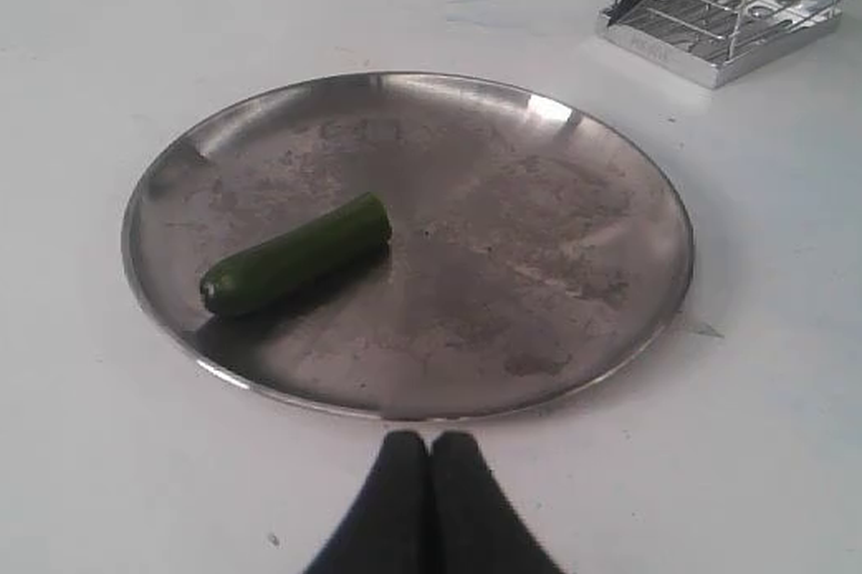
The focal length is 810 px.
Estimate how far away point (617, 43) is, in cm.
56.6
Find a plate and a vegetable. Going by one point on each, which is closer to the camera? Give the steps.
Plate: pixel (553, 245), depth: about 38.3 cm
Vegetable: pixel (298, 252), depth: about 34.4 cm
Depths: 34.4 < 38.3
Answer: vegetable
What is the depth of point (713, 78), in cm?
52.3
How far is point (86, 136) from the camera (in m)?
0.447
